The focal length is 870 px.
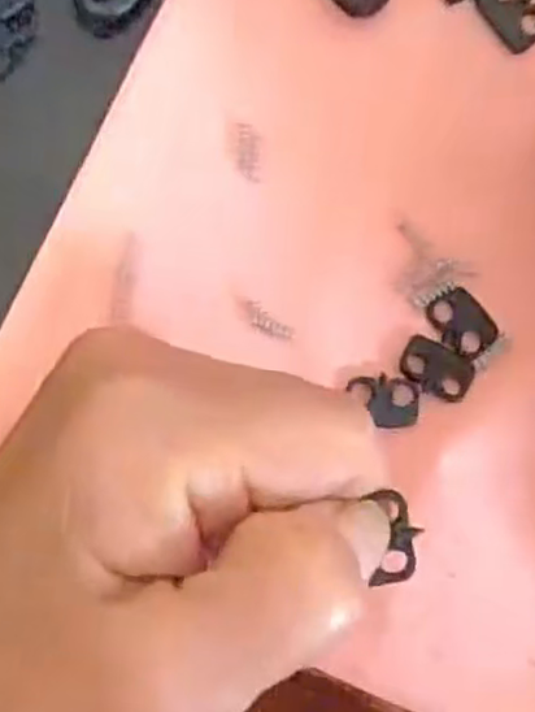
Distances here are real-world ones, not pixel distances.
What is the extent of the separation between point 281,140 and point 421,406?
0.072 metres

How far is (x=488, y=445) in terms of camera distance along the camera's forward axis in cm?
21.6

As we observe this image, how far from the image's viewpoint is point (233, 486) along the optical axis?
137mm

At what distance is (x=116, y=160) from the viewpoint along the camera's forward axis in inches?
8.10

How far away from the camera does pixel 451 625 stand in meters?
0.211

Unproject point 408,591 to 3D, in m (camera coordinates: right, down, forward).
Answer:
(0.034, 0.057, 0.207)

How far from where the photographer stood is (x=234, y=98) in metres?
0.211

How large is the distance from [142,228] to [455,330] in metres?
0.080

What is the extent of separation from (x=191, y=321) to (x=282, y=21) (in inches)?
2.88

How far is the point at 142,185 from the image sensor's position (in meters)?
0.207

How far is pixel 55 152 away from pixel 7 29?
0.030 metres

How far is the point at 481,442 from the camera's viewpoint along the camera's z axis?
0.707ft

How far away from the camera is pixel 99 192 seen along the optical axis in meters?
0.205

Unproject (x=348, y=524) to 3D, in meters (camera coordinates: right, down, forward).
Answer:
(0.014, 0.029, 0.148)

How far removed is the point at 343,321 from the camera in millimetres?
214

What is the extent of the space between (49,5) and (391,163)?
87mm

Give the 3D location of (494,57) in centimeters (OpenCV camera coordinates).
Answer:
(5.4, -7.1, 22.3)

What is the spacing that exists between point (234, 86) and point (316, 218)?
36 millimetres
